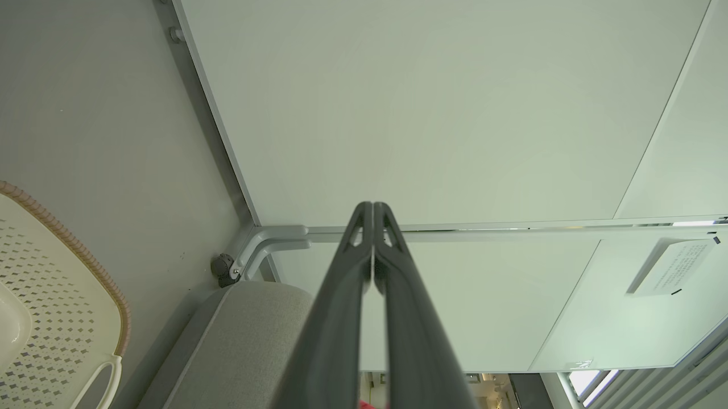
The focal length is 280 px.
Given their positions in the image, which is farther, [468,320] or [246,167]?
[468,320]

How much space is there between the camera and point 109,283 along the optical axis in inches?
13.90

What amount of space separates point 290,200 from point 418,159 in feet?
1.379

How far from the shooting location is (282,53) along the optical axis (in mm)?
647

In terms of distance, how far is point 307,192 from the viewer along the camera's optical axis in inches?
34.21

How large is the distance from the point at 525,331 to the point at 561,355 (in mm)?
361

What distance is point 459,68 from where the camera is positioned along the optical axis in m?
0.643

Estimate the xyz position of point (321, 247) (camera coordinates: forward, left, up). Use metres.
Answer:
(1.013, 0.161, -0.195)

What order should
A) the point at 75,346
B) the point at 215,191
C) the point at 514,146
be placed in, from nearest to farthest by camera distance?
the point at 75,346
the point at 514,146
the point at 215,191

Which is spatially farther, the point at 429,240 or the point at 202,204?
the point at 429,240

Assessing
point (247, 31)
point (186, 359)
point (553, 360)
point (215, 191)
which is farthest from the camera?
point (553, 360)

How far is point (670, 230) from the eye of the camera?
906 mm

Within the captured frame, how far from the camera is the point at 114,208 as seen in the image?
1.710 feet

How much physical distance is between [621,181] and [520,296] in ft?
1.919

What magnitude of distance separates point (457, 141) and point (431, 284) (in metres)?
0.616

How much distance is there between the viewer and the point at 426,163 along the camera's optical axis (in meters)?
0.790

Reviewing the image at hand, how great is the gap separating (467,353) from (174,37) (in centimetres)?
174.4

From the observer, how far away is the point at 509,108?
2.258 feet

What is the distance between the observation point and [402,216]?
0.904m

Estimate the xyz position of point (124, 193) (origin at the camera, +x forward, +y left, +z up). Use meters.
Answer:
(0.544, 0.490, 0.000)

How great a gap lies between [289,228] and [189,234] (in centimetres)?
30.9

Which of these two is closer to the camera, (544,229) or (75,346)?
(75,346)

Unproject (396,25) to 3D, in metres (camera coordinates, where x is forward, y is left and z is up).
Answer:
(0.603, -0.067, 0.371)
